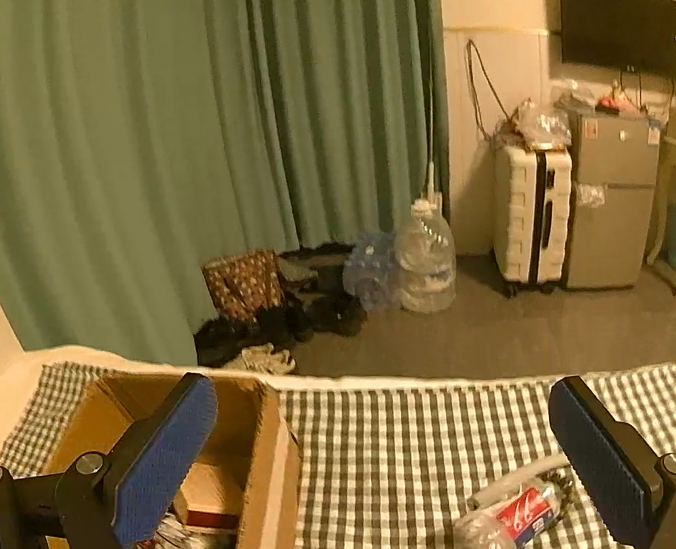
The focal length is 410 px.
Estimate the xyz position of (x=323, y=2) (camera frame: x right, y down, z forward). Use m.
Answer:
(-0.101, -1.306, 1.641)

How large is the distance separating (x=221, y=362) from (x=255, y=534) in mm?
1259

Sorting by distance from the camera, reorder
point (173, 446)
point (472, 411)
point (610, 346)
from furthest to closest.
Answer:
point (610, 346), point (472, 411), point (173, 446)

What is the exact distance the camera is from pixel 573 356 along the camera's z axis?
1302 millimetres

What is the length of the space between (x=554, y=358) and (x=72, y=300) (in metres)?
1.555

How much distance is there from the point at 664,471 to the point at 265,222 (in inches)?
82.58

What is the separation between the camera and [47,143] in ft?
2.509

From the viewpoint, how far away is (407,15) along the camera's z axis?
1581 millimetres

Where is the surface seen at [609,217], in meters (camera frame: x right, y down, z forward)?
(1.117, -0.233, 1.395)

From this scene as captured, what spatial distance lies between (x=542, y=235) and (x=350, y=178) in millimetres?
1007

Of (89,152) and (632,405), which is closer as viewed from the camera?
(632,405)

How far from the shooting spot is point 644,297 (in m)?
1.482

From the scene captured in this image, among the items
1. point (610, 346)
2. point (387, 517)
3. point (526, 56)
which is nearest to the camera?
point (387, 517)

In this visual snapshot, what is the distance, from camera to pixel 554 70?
1.502 meters

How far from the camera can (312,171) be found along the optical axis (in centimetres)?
207.3

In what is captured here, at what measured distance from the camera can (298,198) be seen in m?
2.133

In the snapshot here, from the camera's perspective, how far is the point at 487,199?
74.64 inches

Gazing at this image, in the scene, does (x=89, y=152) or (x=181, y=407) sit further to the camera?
(x=89, y=152)

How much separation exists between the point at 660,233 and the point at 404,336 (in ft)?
4.838

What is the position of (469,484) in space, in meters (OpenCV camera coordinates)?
(0.139, 0.233, 0.388)

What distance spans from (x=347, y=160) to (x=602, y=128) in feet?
4.037

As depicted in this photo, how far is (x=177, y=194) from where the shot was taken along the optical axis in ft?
4.592
